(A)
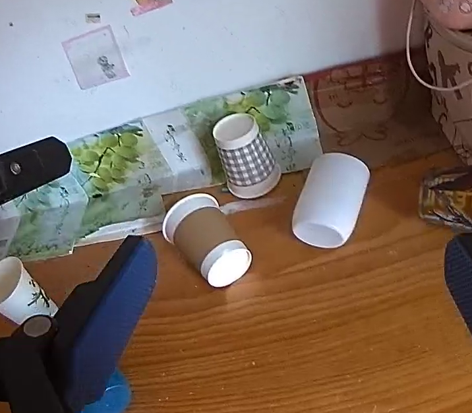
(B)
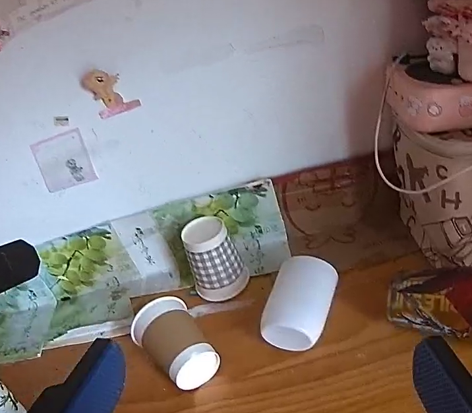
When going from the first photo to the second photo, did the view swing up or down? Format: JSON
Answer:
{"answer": "up"}
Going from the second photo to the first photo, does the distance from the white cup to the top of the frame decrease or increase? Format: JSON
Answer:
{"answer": "decrease"}
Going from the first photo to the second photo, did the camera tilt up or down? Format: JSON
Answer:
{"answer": "up"}
